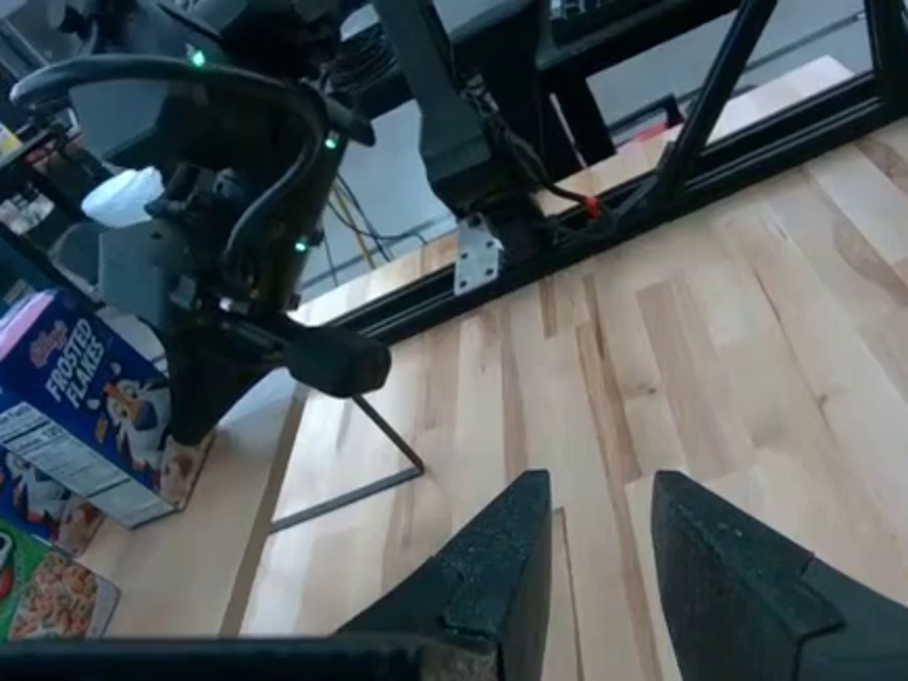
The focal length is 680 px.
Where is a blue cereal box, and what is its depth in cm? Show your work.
Location: (61, 394)
Endpoints: (46, 471), (133, 345)
Apparent span = √((133 - 46)² + (471 - 345)²) = 153 px
Actual span ≈ 8.2 cm
Distance from the camera = focal length × actual span / apparent span = 680 × 8.2 / 153 = 36.4 cm
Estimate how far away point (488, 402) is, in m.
0.574
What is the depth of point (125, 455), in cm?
37.1
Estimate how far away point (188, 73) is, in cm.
28.0
